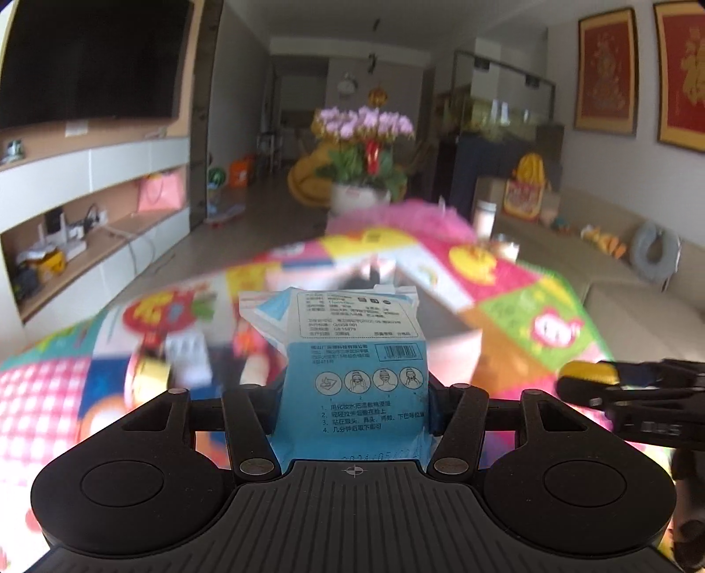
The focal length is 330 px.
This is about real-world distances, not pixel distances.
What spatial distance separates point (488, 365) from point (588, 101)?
2609 mm

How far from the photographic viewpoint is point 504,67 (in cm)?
203.5

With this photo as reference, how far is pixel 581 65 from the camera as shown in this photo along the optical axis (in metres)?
1.687

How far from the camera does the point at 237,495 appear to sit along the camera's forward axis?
0.050 meters

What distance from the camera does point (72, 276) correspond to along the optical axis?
1.008m

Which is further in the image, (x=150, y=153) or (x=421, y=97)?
(x=421, y=97)

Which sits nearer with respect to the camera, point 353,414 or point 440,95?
point 353,414

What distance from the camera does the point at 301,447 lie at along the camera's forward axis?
10.4 centimetres

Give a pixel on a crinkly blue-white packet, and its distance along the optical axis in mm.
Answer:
(356, 374), 113 mm

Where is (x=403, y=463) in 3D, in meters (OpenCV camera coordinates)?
(0.011, 0.037, 0.063)

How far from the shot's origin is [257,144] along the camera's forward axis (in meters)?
5.130

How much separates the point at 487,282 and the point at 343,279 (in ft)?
1.086

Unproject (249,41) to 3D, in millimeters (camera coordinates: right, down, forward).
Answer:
(-1403, -3372, 3372)

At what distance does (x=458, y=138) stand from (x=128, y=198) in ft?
7.559

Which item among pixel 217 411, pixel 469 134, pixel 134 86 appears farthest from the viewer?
pixel 469 134

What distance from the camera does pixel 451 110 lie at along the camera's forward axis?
2.330 metres

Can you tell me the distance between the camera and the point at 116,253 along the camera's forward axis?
131.6cm

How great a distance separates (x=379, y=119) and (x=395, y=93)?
449.8 centimetres
